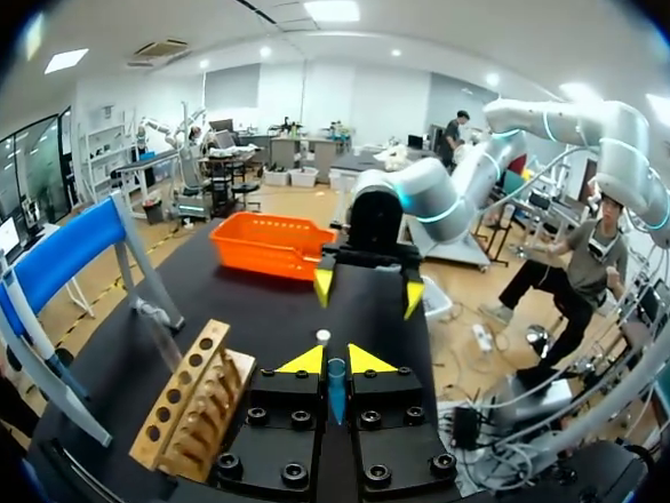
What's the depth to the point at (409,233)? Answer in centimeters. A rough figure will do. ~244 cm
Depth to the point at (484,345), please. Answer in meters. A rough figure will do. ~1.28 m
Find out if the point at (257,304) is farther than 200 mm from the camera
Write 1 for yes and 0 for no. 1
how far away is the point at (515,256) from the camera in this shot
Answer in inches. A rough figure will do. ~96 in
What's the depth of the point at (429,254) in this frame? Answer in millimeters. ~2083 mm
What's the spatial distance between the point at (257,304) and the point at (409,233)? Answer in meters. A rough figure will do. ~2.20 m
